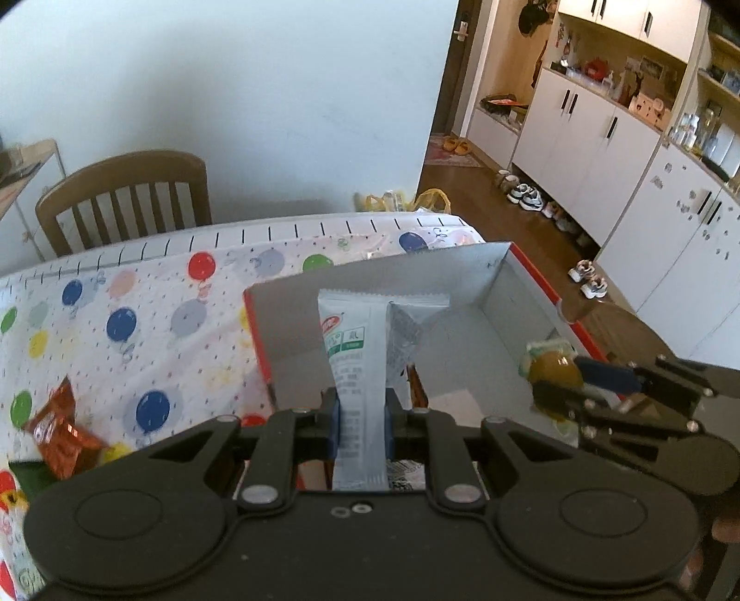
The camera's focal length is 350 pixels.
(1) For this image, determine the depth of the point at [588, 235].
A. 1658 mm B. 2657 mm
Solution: A
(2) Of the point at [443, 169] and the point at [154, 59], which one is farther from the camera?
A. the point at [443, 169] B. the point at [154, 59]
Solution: A
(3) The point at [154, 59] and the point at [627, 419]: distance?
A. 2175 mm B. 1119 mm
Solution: B
